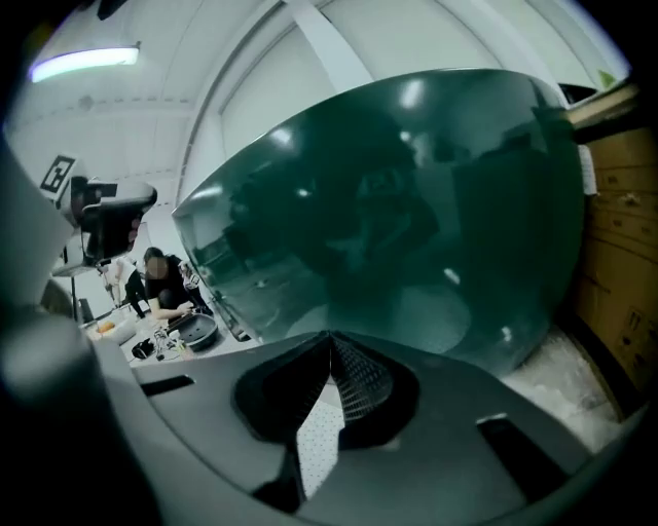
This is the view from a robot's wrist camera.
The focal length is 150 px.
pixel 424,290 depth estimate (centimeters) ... 19.4
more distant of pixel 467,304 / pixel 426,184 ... pixel 467,304
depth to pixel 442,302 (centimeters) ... 18.7
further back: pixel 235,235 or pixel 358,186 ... pixel 235,235
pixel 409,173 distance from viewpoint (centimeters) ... 14.8
